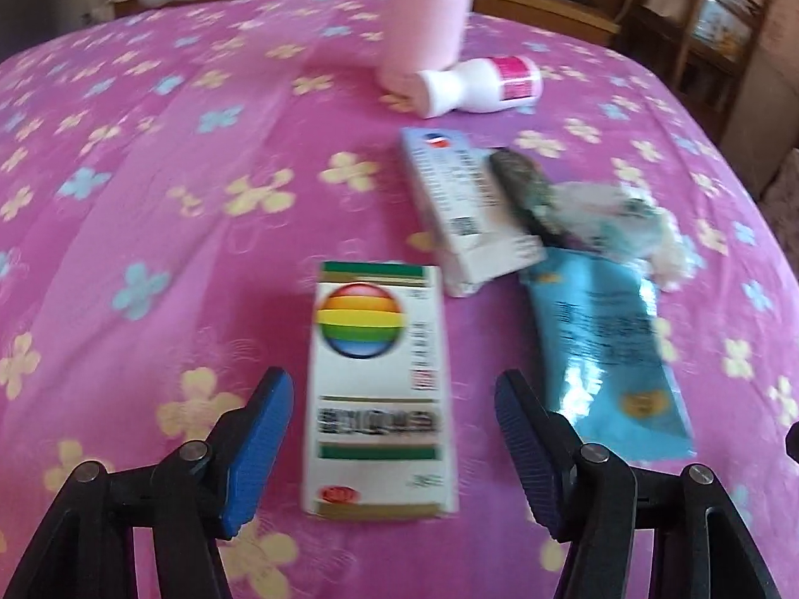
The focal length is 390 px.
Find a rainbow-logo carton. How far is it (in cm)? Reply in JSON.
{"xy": [377, 395], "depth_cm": 13.3}
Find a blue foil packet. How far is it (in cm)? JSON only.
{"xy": [607, 350], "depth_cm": 16.2}
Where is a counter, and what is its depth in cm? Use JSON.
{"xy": [83, 262], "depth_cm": 17.9}
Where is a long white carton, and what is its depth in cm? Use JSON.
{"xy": [462, 211], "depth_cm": 20.2}
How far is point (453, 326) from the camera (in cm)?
18.3
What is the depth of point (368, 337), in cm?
14.5
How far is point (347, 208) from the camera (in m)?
0.22
